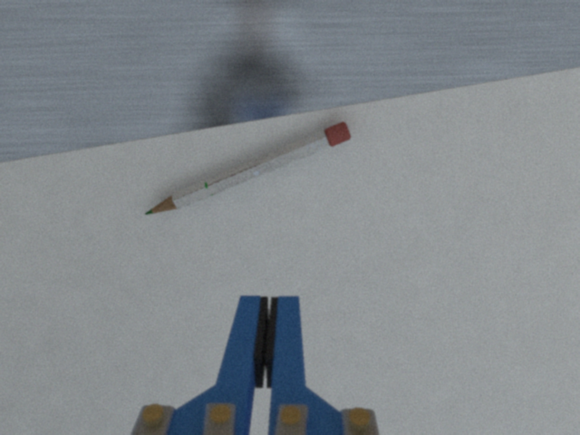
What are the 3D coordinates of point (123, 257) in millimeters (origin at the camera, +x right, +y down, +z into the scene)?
(-92, 22, 250)

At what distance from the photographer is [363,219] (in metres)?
0.246

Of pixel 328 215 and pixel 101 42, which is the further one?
pixel 328 215

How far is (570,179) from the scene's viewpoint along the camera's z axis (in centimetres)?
24.1

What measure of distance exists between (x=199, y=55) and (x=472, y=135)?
13.8cm

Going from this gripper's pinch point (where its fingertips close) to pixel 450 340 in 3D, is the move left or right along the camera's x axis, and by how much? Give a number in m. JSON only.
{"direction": "right", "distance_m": 0.110}

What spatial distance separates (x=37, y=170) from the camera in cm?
22.4

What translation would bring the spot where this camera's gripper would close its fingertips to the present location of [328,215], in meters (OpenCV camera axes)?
(0.027, -0.031, 0.101)

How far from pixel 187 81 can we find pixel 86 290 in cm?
13.5

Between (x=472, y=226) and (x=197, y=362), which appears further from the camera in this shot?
(x=197, y=362)

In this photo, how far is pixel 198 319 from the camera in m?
0.272

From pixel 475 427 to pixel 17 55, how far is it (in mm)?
367

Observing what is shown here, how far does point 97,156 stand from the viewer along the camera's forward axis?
22.2 centimetres

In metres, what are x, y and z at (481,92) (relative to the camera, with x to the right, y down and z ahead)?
(0.092, -0.060, 0.217)

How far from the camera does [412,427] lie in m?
0.329

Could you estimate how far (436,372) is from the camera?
30.4 centimetres

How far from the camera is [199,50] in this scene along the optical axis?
202 millimetres

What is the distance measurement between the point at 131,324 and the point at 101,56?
0.154 meters

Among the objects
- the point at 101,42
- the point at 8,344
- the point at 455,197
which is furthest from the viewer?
the point at 8,344

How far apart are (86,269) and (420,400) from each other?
236 mm

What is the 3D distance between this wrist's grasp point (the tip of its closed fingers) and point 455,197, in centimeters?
14.4

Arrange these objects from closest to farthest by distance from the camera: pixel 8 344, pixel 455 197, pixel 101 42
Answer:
1. pixel 101 42
2. pixel 455 197
3. pixel 8 344

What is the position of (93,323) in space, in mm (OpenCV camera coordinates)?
(-117, 64, 270)

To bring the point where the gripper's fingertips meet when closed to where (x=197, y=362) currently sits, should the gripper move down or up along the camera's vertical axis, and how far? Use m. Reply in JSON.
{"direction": "down", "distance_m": 0.064}

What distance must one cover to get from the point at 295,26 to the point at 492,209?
5.62 inches

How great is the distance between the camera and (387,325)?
11.12 inches

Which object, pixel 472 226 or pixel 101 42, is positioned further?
pixel 472 226
